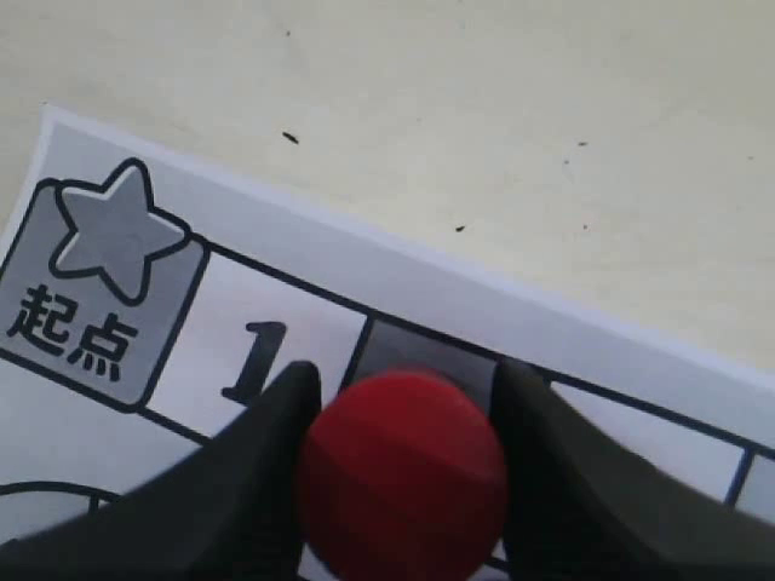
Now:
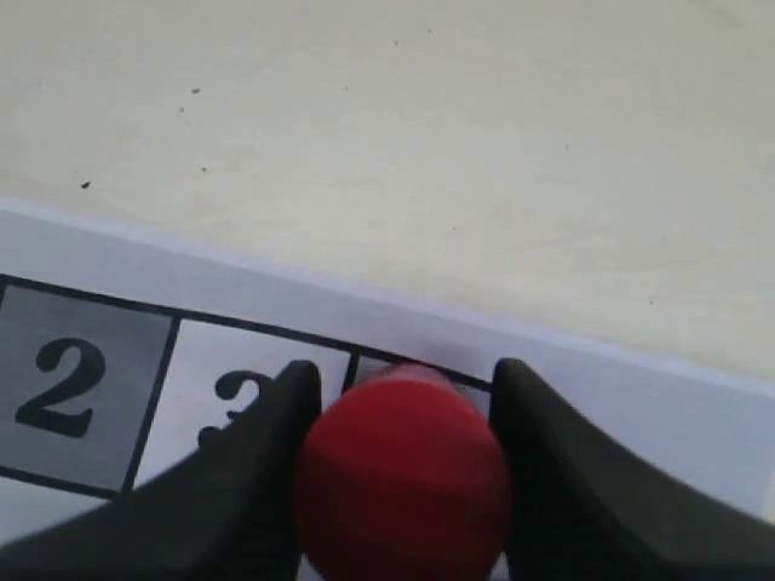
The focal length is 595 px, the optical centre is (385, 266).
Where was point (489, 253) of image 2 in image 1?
out of view
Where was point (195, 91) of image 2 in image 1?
[581, 144]
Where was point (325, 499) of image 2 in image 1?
moved
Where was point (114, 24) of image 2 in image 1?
[502, 69]
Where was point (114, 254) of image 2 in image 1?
[486, 304]
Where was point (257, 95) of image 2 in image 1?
[650, 156]
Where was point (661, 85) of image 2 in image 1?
out of view
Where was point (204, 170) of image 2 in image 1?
[586, 228]
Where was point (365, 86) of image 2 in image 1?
[772, 160]
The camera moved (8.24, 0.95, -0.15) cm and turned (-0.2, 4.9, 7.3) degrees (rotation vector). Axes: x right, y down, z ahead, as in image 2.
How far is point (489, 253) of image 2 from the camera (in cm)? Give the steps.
In image 1: out of view, so can't triangulate
Depth ≈ 14.8 cm
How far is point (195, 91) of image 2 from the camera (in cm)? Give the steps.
In image 1: (581, 144)
Lens distortion: small
With the camera's turn undone = (581, 144) rotated by (0.2, -4.9, -7.3) degrees = (510, 124)
Disparity in x = 510 - 195 = 315 px
Pixels from centre = 510 - 385 = 125 px
Depth = (focal length × move right - pixels from centre × move ahead) / disparity = (595 × 8.24 - 125 × (-0.15)) / 315 = (4902.8 - (-18.75)) / 315 = 4921.55 / 315 = 15.6 cm
